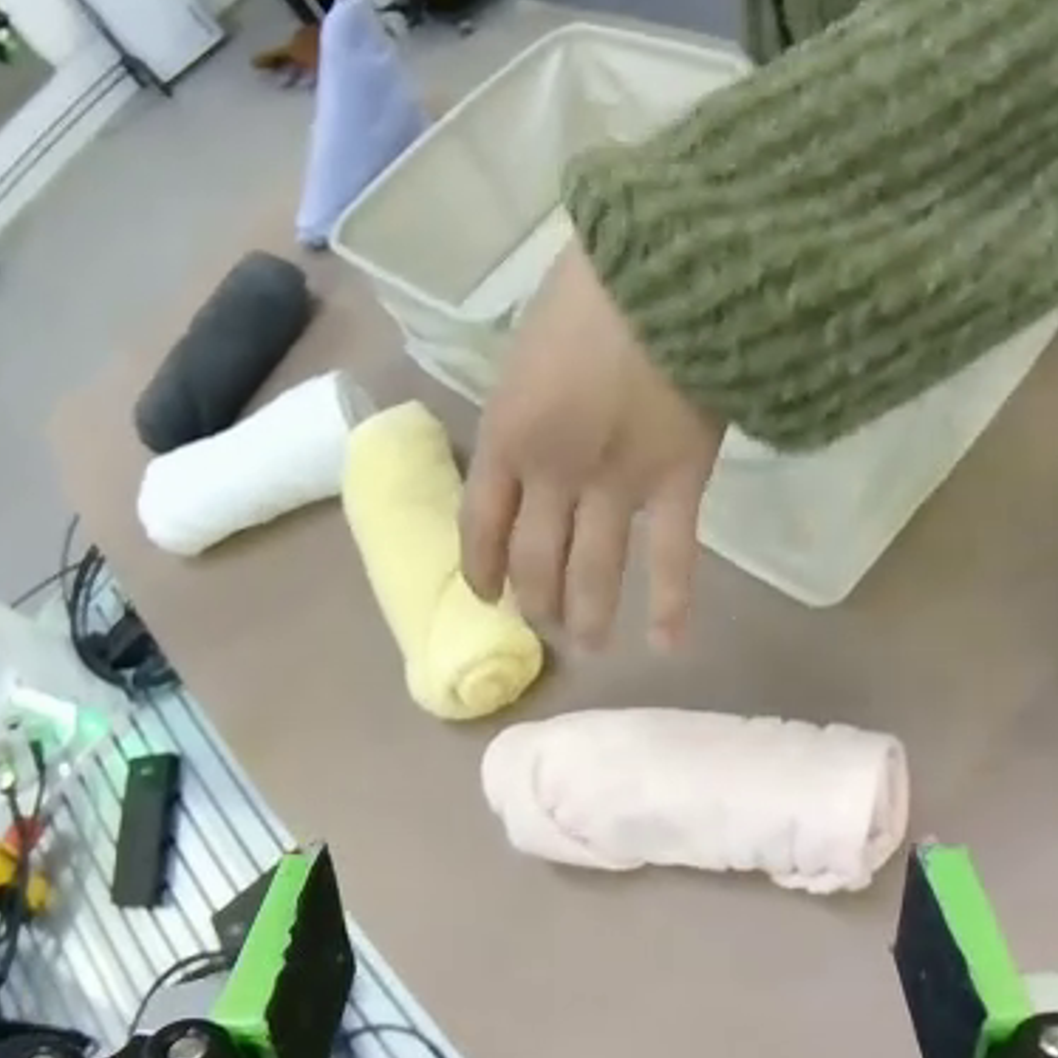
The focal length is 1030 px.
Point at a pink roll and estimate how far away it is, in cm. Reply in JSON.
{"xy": [620, 790], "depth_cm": 50.8}
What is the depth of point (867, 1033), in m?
0.484
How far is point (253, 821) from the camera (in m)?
0.868
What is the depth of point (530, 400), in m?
0.364
